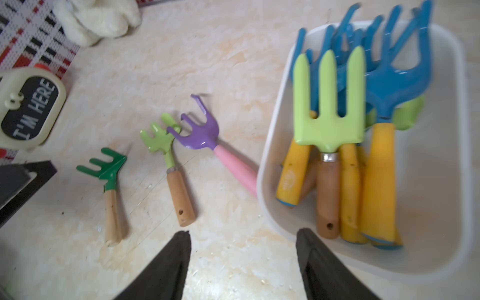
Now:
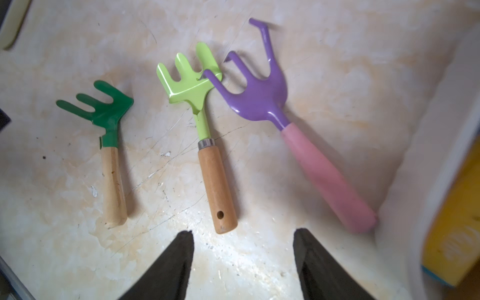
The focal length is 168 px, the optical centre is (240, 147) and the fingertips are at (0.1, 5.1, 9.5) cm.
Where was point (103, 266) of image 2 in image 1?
[104, 285]
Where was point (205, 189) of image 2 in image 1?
[172, 200]
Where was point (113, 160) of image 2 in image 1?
[113, 198]
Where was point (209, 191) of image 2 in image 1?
[173, 199]
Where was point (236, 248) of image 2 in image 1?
[197, 237]
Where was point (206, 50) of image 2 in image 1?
[167, 116]
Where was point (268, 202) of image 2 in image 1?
[214, 200]
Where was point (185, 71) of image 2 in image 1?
[157, 131]
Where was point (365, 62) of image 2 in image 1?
[257, 102]
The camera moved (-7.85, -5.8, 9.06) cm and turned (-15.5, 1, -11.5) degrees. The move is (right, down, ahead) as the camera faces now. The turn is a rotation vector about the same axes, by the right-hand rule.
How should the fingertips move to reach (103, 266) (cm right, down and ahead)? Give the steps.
Same point in image 1: (104, 285)
Lens distortion: small
With the camera's turn undone = (104, 285) rotated by (15.5, -1, 11.5) degrees = (101, 198)
Disparity in y = 198 - 266 = -68 px
Pixels from centre = 198 - 147 = 51 px
Depth = (focal length · move down - pixels from centre · move ahead) / disparity = (168 · (-5.8) - 51 · 9.06) / (-68) = (-974.4 - 462.06) / (-68) = -1436.46 / (-68) = 21.1 cm
Right of the camera ≈ -17.3 cm
Down from the camera ≈ 13.9 cm
From the fingertips = (right, down, depth) - fingertips = (-17.3, 13.9, 21.1) - (0.1, 5.1, 9.5) = (-17.4, 8.8, 11.6) cm
Is that point where the fingertips would close? no
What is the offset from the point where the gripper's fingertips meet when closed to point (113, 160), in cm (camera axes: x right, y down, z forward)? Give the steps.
Same point in image 1: (113, 198)
Lens distortion: small, but non-square pixels can throw off triangulation
Estimated depth ≈ 20.3 cm
Right of the camera ≈ -15.4 cm
Down from the camera ≈ 1.4 cm
From the fingertips = (right, down, depth) - fingertips = (-15.4, 1.4, 20.3) - (0.1, 5.1, 9.5) = (-15.5, -3.7, 10.8) cm
Is that point where the fingertips would close? no
